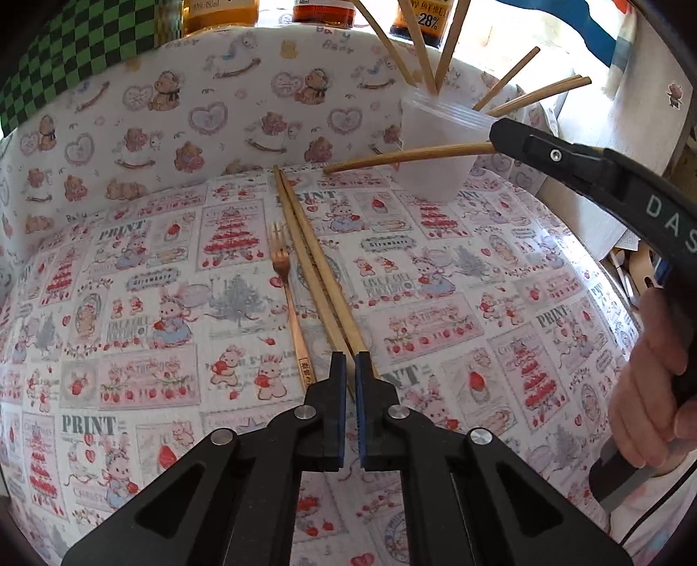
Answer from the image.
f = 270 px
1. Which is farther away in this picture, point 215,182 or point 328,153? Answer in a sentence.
Comparing point 215,182 with point 328,153, the object at greater depth is point 328,153.
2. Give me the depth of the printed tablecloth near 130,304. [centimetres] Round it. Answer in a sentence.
The camera is separated from the printed tablecloth near 130,304 by 13 cm.
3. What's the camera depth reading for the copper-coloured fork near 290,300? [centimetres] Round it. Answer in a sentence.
The copper-coloured fork near 290,300 has a depth from the camera of 16 cm.
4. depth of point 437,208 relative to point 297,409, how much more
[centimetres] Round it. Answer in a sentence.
How much farther point 437,208 is than point 297,409 from the camera: 16 cm.
